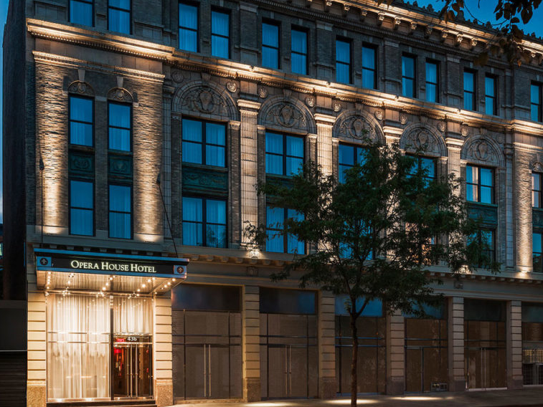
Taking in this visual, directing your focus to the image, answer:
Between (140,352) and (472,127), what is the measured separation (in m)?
20.4

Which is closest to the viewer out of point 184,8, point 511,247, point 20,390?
point 20,390

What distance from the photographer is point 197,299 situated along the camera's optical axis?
98.7ft

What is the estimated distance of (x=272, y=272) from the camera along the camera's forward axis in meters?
31.5

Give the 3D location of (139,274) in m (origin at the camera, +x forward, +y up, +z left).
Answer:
(25.09, -2.39, 4.42)

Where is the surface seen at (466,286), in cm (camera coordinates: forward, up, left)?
(3678, -414, -967)

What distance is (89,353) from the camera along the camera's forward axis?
90.9 ft

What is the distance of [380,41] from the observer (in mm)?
35476

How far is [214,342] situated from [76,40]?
12948mm

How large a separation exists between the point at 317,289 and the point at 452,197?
8.30 metres

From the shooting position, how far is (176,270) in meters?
25.7

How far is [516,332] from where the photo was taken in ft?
125

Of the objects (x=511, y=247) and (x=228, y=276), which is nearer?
(x=228, y=276)

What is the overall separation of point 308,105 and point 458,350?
14.1m

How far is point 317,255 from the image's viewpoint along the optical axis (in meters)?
27.0

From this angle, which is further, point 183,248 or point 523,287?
point 523,287

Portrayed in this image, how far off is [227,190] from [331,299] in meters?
6.69

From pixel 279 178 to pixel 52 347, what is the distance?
11618mm

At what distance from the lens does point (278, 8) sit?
1291 inches

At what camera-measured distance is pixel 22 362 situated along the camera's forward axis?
2641 cm

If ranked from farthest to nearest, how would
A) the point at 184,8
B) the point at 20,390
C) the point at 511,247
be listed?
1. the point at 511,247
2. the point at 184,8
3. the point at 20,390

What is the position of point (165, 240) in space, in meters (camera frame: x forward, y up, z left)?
(29.47, -1.45, 4.18)
